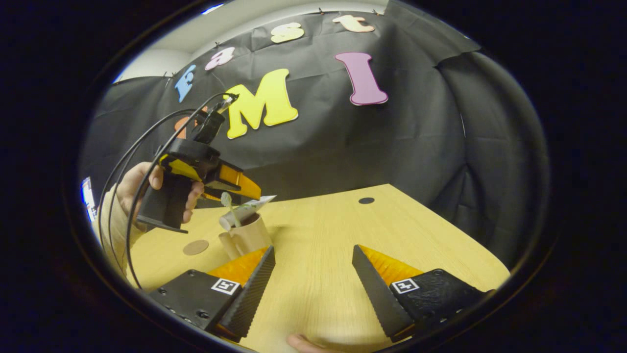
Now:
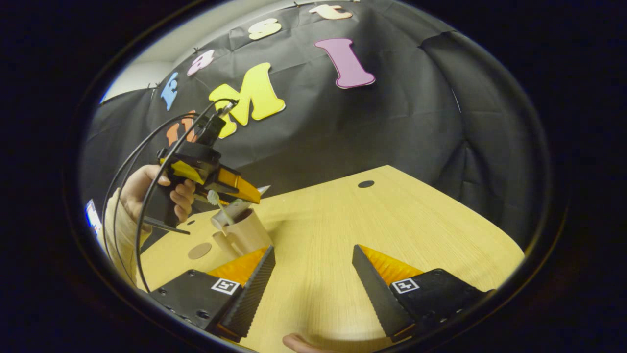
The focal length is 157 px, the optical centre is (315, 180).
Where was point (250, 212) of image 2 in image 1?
[257, 216]
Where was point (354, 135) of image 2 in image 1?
[360, 151]
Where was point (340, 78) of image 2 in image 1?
[354, 94]
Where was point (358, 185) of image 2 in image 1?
[359, 201]
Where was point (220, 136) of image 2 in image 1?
[228, 136]
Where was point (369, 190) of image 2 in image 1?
[369, 207]
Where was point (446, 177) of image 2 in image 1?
[443, 200]
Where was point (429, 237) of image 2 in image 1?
[421, 252]
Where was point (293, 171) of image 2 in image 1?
[297, 180]
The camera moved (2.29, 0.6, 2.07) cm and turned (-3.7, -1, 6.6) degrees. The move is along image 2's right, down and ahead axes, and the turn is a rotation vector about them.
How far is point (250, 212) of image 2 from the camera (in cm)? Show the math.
In image 1: (257, 216)
Lens distortion: too large to triangulate
Estimated depth ≈ 28.4 cm
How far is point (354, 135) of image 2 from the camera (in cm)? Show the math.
In image 1: (360, 151)
Lens distortion: too large to triangulate
Estimated depth ≈ 54.6 cm
